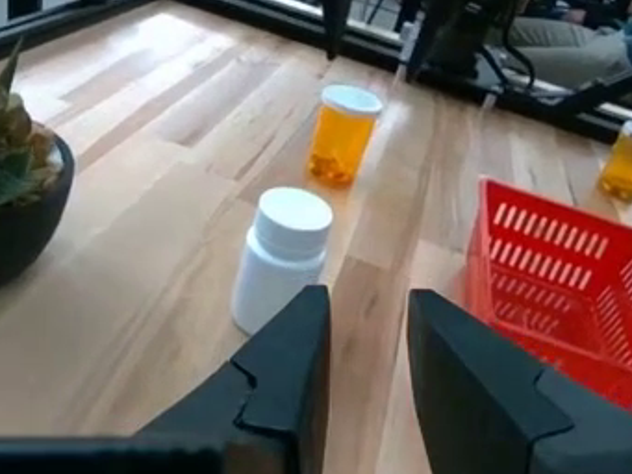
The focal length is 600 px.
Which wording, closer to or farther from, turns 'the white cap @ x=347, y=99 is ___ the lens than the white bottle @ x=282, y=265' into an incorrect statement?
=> Closer to.
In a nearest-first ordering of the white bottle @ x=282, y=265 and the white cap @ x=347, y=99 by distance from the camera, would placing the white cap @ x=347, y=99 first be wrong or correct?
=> Wrong.
